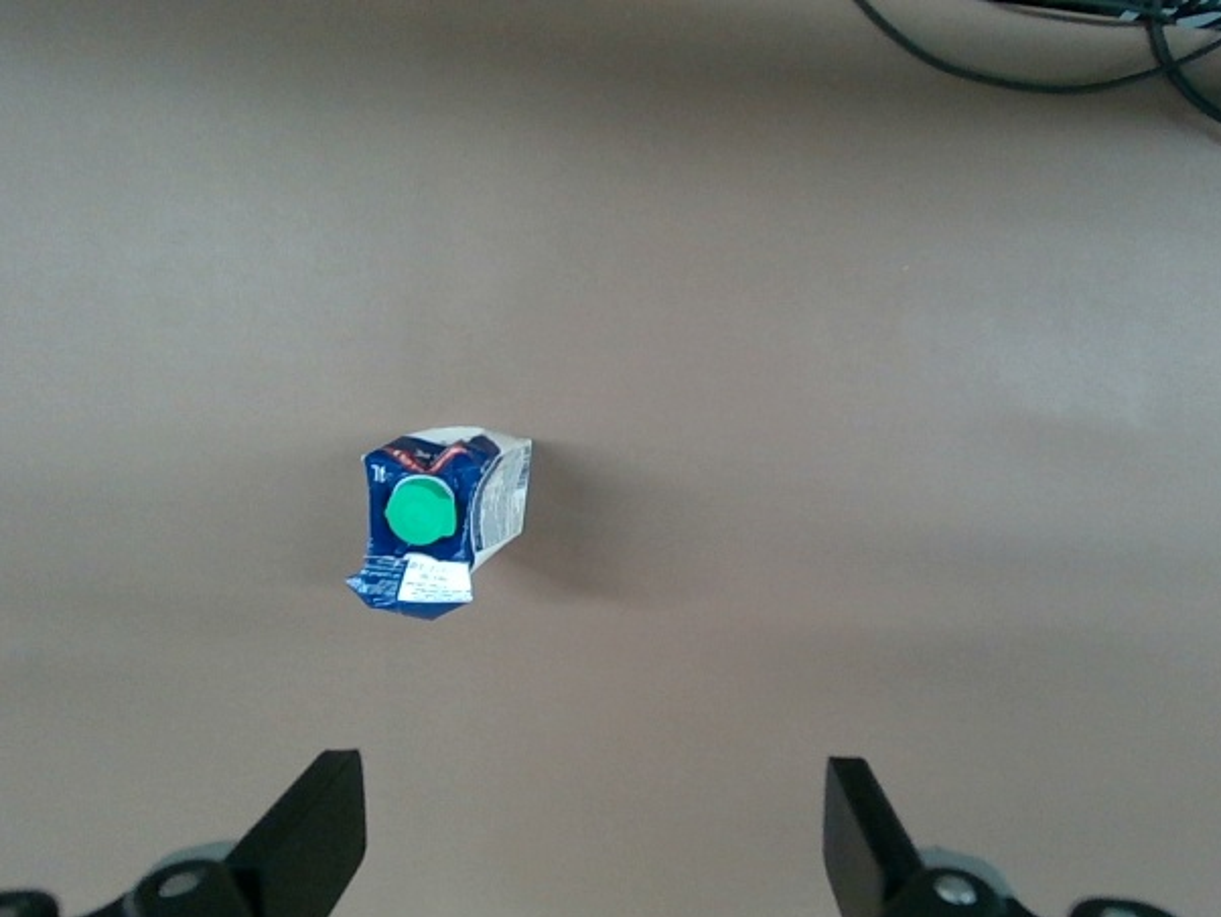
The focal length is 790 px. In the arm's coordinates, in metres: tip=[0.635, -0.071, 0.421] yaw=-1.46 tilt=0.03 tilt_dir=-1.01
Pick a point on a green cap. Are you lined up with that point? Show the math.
Green cap: at (420, 506)
Going straight down, the gripper lands at: (617, 513)
Gap right in the picture ≈ -0.095 m
Gap up in the picture ≈ 0.030 m
Picture right, in the arm's axes = (cos(yaw), sin(yaw)) = (cos(-1.46), sin(-1.46)) = (0.111, -0.994)
Picture up, in the arm's axes = (-sin(yaw), cos(yaw)) = (0.994, 0.111)
Move = gap right · picture right + gap up · picture up = -0.095 · (0.111, -0.994) + 0.030 · (0.994, 0.111) = (0.019, 0.098) m
Target = tip + move = (0.635, -0.071) + (0.019, 0.098) = (0.654, 0.027) m
Length of the move = √(0.019² + 0.098²) = 0.100 m
Lined up (within 0.02 m)? 0.100 ≥ 0.02, so no
